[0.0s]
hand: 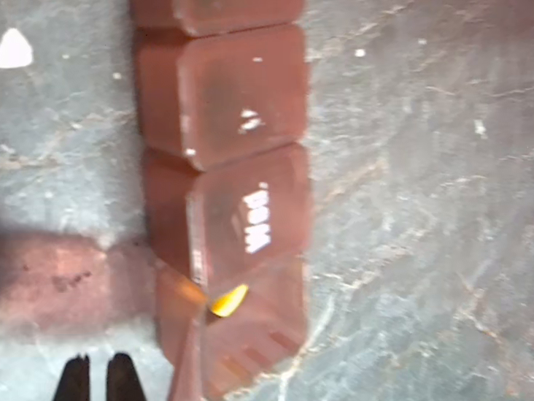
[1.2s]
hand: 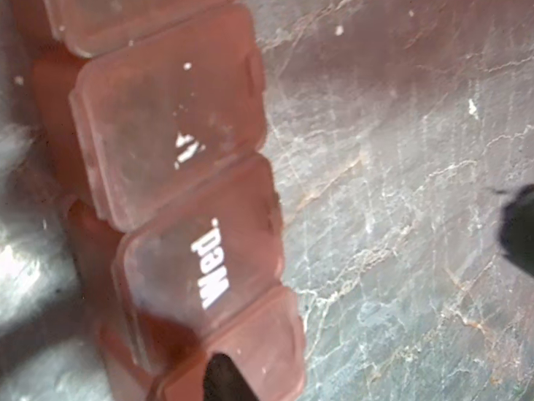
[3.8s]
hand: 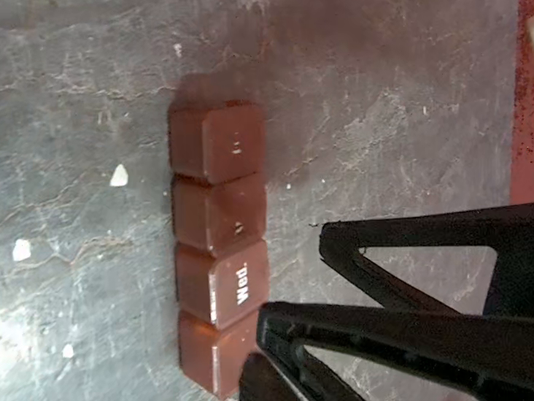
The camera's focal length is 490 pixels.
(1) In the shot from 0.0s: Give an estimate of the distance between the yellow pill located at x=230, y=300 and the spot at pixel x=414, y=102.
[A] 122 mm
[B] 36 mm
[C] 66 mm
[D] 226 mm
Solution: A
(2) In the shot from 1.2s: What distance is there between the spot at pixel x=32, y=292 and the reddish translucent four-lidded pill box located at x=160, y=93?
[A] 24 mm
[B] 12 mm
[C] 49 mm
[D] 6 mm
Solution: C
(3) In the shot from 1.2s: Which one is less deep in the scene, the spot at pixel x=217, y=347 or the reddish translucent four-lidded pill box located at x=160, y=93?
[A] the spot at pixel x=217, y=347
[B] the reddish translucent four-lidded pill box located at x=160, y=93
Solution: B
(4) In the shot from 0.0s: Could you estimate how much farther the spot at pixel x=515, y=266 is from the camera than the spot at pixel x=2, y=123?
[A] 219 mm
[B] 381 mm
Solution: A
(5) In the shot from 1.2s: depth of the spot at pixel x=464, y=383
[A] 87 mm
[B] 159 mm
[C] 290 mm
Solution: C
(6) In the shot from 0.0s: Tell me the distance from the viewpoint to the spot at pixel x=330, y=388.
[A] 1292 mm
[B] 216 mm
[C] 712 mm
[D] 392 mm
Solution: B
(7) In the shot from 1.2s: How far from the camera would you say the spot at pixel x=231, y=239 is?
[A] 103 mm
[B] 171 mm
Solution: A
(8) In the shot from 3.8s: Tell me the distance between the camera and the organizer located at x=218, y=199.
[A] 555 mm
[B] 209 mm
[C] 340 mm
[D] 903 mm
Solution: B
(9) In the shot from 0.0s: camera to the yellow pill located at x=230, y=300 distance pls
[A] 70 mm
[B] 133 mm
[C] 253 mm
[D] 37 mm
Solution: B
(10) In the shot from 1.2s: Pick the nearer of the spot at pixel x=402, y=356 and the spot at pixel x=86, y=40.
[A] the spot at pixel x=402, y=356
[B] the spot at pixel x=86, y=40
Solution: B
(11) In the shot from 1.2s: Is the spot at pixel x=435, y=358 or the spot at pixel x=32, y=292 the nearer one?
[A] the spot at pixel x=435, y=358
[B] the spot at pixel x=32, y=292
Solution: B
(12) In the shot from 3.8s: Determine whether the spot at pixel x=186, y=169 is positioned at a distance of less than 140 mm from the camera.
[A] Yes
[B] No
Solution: B
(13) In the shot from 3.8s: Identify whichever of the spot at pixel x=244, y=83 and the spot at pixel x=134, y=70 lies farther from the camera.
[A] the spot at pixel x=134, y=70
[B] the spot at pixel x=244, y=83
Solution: B
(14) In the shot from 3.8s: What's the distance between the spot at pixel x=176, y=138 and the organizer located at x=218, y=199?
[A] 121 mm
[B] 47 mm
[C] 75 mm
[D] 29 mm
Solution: D
